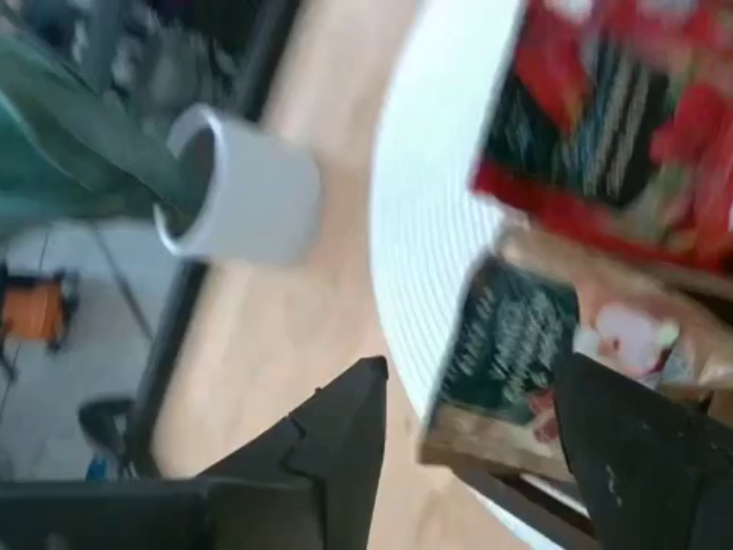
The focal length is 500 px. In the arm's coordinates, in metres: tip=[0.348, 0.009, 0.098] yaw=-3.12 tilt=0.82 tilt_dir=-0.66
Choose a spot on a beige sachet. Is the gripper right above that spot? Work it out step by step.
Beige sachet: pixel (515, 367)
Where the gripper would land: (630, 356)
Gap right in the picture ~ -0.009 m
Gap up in the picture ~ -0.001 m
Picture right, in the arm's axes = (cos(yaw), sin(yaw)) = (cos(-3.12), sin(-3.12)) = (-1.000, -0.022)
Picture up, in the arm's axes = (-sin(yaw), cos(yaw)) = (0.022, -1.000)
Move = gap right * picture right + gap up * picture up = -0.009 * (-1.000, -0.022) + (-0.001) * (0.022, -1.000) = (0.009, 0.001) m
Goal = tip + move = (0.348, 0.009) + (0.009, 0.001) = (0.357, 0.010) m
Length of the move = sqrt(0.009**2 + 0.001**2) = 0.009 m
Lined up (within 0.02 m)? 0.009 < 0.02, so yes
